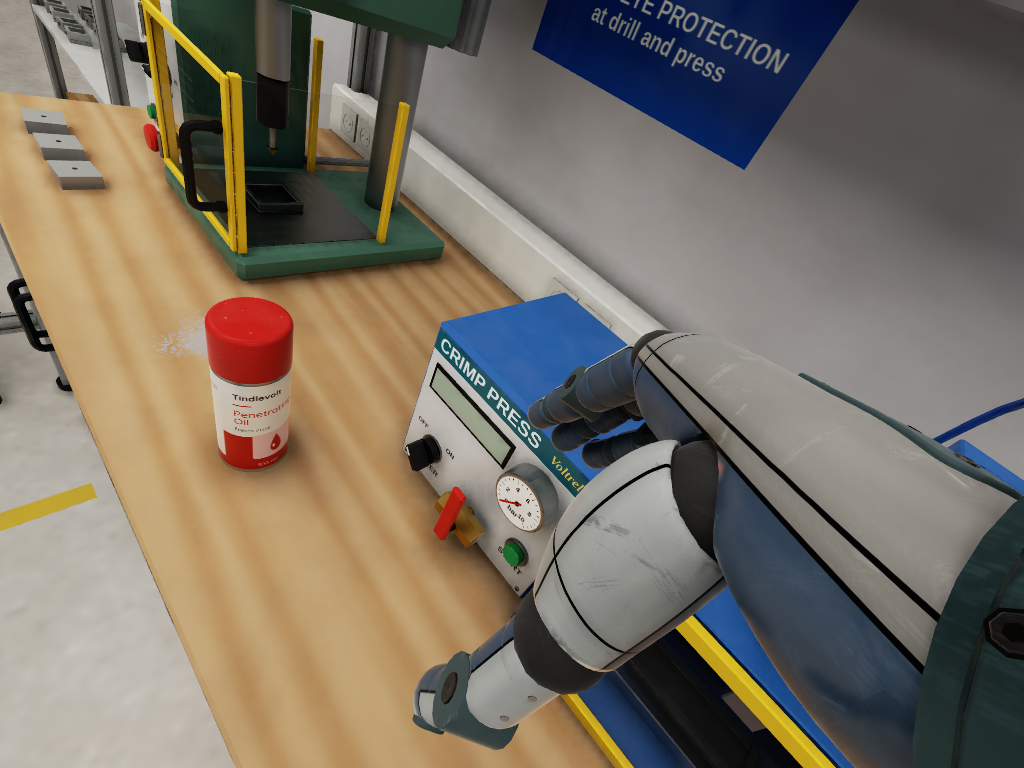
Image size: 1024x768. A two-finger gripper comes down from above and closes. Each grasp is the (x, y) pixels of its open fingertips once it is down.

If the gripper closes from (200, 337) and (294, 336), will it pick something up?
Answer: Yes

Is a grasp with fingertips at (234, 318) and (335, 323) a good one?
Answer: No

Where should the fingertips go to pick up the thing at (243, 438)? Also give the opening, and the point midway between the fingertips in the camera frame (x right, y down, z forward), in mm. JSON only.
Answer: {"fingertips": [[191, 346], [304, 348]], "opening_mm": 85, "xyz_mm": [-226, -31, 387]}

